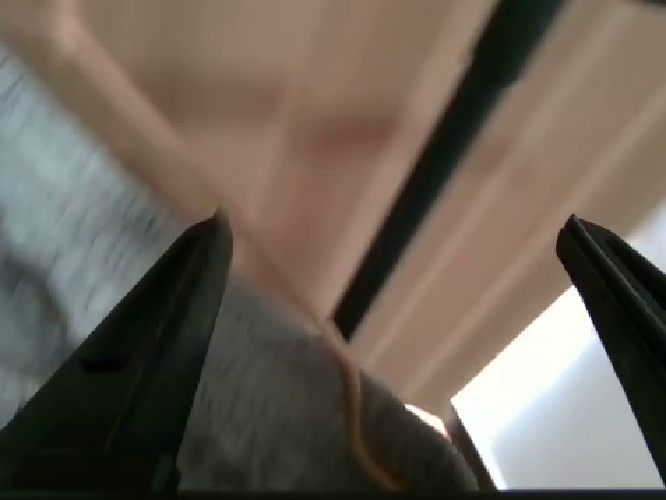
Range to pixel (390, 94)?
That's 510 millimetres.
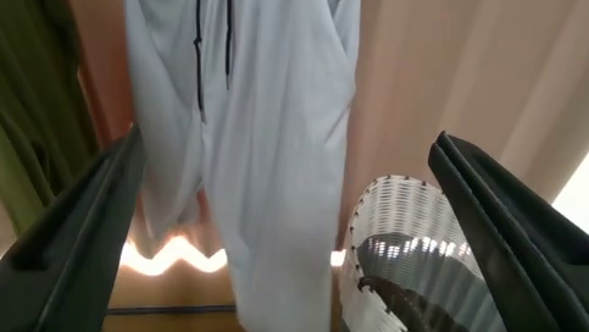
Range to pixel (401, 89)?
That's 945 millimetres.
